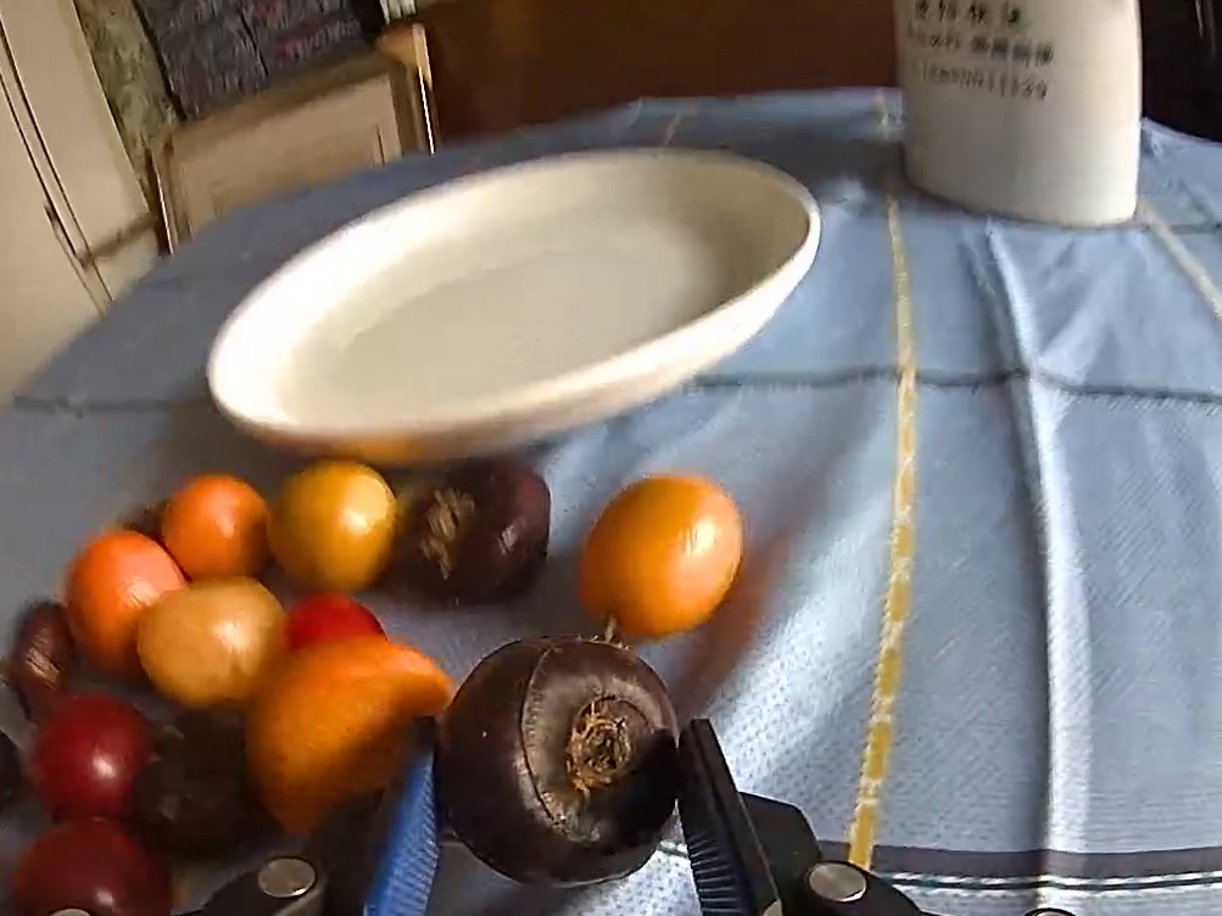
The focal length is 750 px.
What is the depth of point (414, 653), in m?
0.152
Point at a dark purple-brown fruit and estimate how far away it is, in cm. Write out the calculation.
Position in the image: (561, 757)
Opposite edges: (551, 884), (559, 637)
Size in the image = sqrt((559 - 551)**2 + (884 - 637)**2) = 247 px
True size ~ 4.0 cm
Depth = focal length * true size / size in the image = 750 * 4.0 / 247 = 12.1 cm
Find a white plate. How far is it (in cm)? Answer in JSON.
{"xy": [316, 401], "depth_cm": 29.1}
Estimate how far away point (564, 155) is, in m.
0.496
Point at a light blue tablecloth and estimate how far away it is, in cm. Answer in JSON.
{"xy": [1108, 513], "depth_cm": 17.0}
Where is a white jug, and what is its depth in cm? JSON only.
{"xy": [1011, 24], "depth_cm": 23.3}
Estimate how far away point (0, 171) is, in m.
0.967
